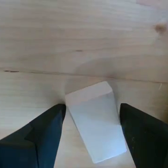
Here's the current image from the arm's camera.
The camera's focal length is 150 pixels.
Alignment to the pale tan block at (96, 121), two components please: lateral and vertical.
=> right by 0.1 cm / down by 0.5 cm
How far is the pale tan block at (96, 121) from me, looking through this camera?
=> approximately 10.4 cm
